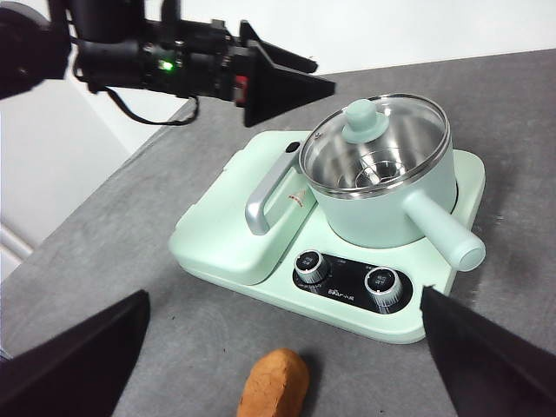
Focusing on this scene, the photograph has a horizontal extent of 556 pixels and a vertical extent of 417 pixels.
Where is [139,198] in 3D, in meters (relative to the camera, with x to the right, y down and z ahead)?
(-0.303, -0.018, 0.817)

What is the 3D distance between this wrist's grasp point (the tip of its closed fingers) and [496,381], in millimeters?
59

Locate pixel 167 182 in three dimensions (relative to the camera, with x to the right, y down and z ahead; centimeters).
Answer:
(-24.6, -5.3, 81.9)

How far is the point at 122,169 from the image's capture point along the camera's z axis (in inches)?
37.19

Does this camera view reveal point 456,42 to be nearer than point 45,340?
No

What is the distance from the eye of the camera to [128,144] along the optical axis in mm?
1564

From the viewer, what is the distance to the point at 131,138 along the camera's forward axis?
59.61 inches

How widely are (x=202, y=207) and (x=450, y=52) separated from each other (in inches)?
21.11

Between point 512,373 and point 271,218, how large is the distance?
0.39m

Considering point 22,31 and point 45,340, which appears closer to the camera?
point 22,31

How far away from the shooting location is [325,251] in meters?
0.45

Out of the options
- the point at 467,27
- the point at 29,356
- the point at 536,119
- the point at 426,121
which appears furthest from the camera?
the point at 467,27

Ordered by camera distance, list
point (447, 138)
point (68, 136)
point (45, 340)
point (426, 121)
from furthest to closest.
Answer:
1. point (68, 136)
2. point (45, 340)
3. point (426, 121)
4. point (447, 138)

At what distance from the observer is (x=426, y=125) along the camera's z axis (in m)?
0.41

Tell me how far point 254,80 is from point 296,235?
0.21 m

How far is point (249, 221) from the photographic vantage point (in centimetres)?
45.8

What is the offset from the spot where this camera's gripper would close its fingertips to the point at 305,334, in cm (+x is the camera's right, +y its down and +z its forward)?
(2.2, 11.6, 32.7)

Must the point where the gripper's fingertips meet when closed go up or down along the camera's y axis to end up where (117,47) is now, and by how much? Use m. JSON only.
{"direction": "up", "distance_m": 0.158}

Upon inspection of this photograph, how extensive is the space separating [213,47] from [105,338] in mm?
284

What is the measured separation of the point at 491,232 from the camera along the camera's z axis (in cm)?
45.0

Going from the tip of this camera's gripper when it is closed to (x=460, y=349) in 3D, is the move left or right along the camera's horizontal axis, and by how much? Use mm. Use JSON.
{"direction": "right", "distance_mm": 43}

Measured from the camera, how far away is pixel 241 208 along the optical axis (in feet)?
1.70

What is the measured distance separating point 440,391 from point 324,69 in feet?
2.34

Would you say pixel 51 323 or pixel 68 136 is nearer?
pixel 51 323

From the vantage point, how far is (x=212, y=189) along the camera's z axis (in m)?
0.58

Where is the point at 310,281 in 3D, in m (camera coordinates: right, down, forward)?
(0.028, 0.081, 0.422)

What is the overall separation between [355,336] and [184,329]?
0.23m
